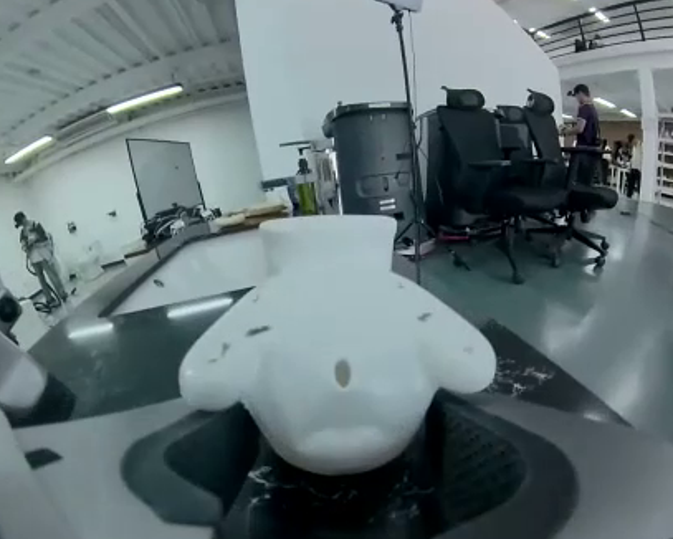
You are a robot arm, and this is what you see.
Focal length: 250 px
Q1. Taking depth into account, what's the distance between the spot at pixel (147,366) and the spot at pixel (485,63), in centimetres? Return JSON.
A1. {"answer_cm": 361.3}

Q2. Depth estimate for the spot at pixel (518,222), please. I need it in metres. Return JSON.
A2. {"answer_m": 1.378}

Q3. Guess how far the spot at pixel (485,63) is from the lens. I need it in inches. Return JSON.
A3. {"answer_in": 82.3}

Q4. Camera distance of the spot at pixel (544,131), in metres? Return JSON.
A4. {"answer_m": 1.389}

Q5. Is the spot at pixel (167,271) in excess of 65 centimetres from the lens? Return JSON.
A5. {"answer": false}

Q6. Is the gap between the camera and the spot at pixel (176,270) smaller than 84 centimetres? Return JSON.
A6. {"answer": true}

